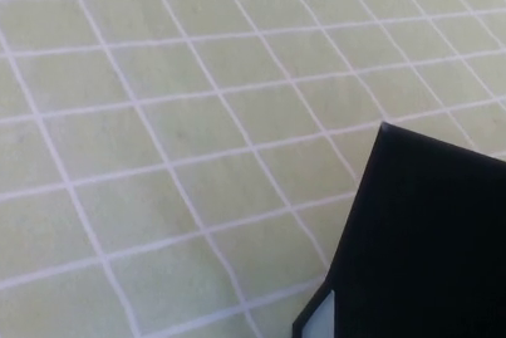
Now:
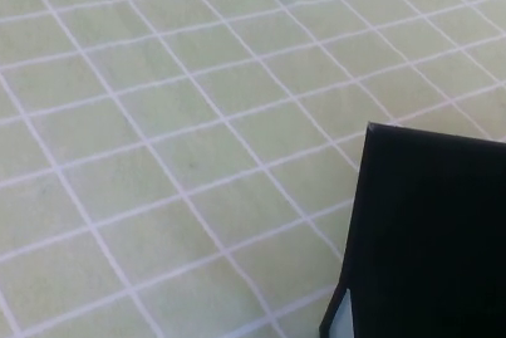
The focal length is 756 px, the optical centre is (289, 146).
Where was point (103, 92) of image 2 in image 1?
[95, 42]
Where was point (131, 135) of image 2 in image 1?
[120, 93]
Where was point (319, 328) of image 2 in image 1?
[292, 325]
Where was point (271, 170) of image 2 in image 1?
[261, 152]
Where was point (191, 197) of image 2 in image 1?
[176, 169]
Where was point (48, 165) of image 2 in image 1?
[29, 111]
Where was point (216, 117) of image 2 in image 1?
[210, 88]
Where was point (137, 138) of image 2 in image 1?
[126, 98]
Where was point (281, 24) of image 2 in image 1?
[286, 1]
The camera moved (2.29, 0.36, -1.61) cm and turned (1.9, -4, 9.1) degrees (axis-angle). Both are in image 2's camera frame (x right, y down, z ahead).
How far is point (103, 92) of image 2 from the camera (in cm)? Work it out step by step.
In image 1: (95, 42)
Lens distortion: small
Without the rotation = (95, 42) rotated by (-1.9, 4, -9.1) degrees = (139, 96)
Shift in x = 139 - 103 = 36 px
Pixels from centre = 139 - 289 = -150 px
Depth = (focal length * move right - pixels from centre * move ahead) / shift = (756 * 2.29 - (-150) * (-1.61)) / 36 = (1731.24 - 241.5) / 36 = 1489.74 / 36 = 41.4 cm
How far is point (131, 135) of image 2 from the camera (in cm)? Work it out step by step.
In image 1: (120, 93)
Lens distortion: small
Without the rotation = (120, 93) rotated by (-1.9, 4, -9.1) degrees = (170, 141)
Shift in x = 170 - 131 = 39 px
Pixels from centre = 170 - 289 = -119 px
Depth = (focal length * move right - pixels from centre * move ahead) / shift = (756 * 2.29 - (-119) * (-1.61)) / 39 = (1731.24 - 191.59) / 39 = 1539.65 / 39 = 39.5 cm
